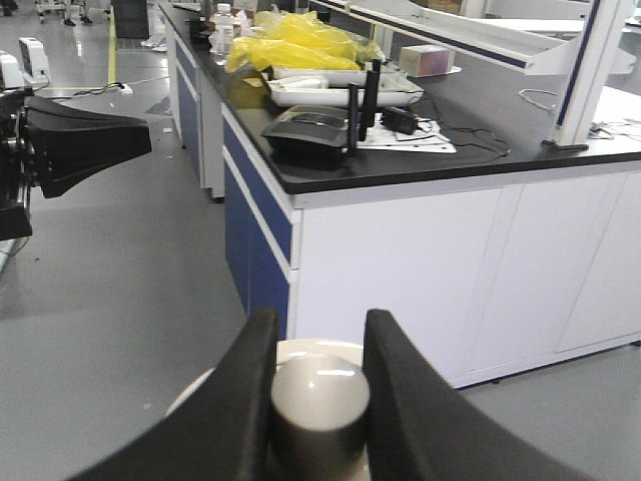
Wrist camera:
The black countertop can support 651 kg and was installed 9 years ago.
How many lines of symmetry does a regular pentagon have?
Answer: A regular pentagon has five lines of symmetry.
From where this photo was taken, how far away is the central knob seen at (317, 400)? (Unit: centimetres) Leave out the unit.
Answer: 9.9
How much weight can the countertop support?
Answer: The countertop can support 651 kg.
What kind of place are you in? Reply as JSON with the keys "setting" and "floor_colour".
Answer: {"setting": "indoor workspace or lab", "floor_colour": "grey"}
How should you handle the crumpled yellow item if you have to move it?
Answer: Pinch a fold of it gently and lift slowly, so that it doesn't tear or drag other things along.
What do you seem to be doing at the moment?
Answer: I seem to be gripping a pale, rounded object between my two black fingers, perhaps to lift or move it.
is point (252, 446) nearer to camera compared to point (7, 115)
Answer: yes
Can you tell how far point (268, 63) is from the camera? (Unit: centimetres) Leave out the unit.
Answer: 155.5
